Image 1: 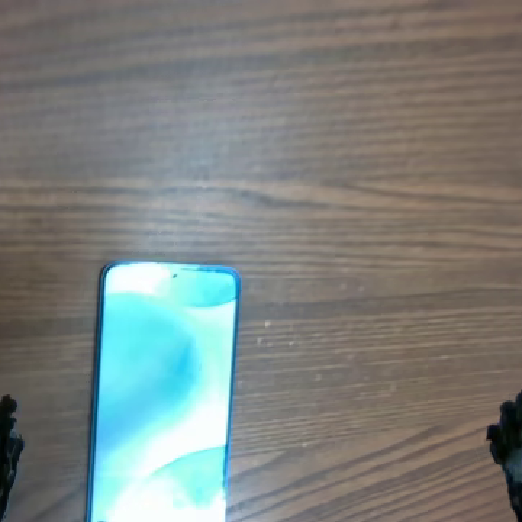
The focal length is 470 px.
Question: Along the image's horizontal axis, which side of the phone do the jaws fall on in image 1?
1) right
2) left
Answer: 1

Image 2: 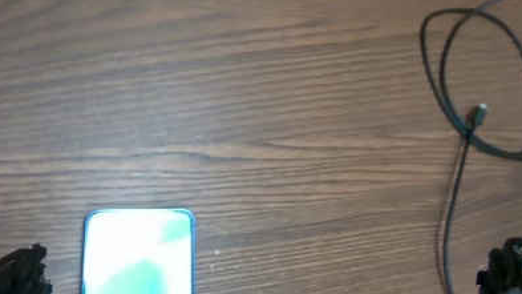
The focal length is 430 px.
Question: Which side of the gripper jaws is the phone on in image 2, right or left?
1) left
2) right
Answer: 1

